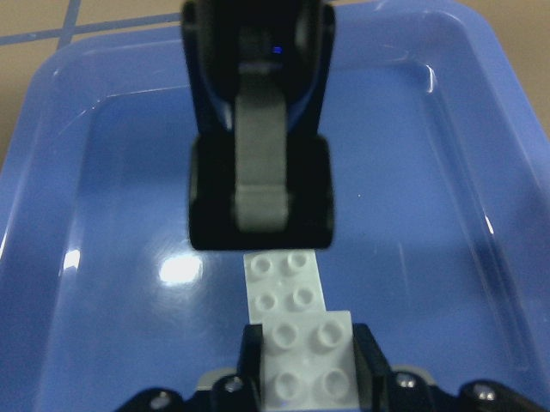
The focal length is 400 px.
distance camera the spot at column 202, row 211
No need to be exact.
about 9cm
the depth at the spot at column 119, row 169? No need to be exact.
about 23cm
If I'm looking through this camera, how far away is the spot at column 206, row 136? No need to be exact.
about 9cm
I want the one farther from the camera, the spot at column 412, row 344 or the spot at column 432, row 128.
the spot at column 432, row 128
